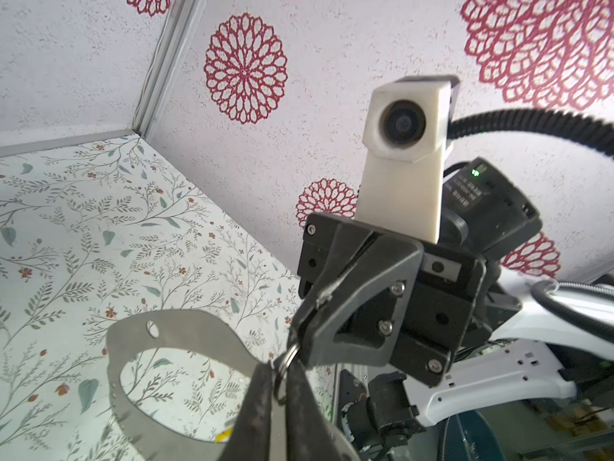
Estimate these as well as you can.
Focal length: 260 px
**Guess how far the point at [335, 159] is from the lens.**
Close to 63.6 cm.

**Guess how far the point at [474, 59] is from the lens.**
Close to 52.0 cm.

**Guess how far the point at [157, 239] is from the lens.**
Close to 46.9 cm.

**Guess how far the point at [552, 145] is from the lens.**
Close to 55.7 cm.

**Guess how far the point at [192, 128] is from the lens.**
Close to 66.0 cm.

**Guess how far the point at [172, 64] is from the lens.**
Close to 59.0 cm.

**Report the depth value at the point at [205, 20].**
Approximately 55.8 cm.

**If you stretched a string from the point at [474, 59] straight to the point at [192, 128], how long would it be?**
I get 63.5 cm.

